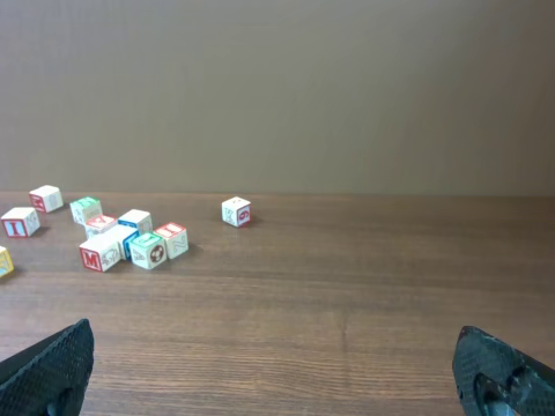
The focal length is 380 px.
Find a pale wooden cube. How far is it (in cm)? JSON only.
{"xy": [21, 224], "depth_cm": 49.7}
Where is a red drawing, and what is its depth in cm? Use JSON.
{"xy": [90, 258], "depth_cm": 43.1}
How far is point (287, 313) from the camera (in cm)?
37.4
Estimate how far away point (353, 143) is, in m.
0.609
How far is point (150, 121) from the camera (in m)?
0.596
